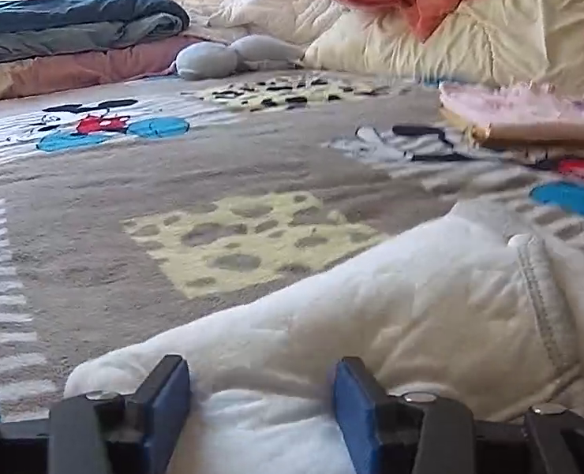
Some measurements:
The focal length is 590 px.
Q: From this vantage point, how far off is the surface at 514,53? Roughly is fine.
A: Roughly 81 centimetres from the viewpoint.
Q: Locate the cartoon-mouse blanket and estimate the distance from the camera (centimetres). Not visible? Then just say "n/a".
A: 106,202, 43 centimetres
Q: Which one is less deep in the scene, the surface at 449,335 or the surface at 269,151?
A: The surface at 449,335 sits closer.
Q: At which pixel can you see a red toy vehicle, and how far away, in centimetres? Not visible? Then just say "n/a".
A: n/a
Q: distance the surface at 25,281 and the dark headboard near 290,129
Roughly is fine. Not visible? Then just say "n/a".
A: n/a
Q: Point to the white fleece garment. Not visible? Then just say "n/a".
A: 421,312
